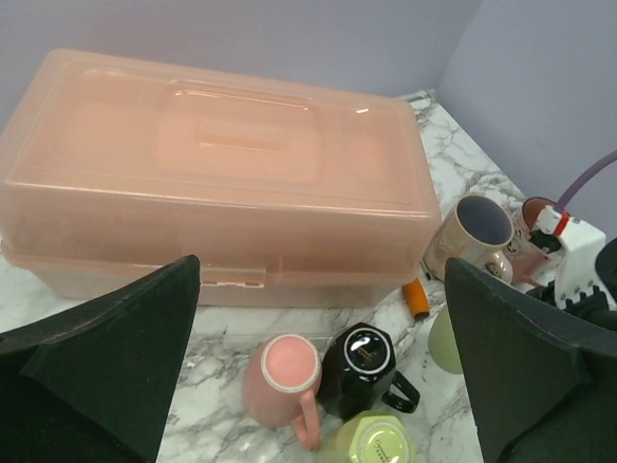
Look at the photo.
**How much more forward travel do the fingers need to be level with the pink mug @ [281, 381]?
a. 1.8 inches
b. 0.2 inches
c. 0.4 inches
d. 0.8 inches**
a

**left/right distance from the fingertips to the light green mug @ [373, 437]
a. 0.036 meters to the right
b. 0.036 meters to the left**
a

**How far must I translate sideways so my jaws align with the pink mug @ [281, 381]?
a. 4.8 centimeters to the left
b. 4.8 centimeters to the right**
a

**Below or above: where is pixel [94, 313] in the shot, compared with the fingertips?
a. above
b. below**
b

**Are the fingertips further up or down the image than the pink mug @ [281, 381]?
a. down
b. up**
b

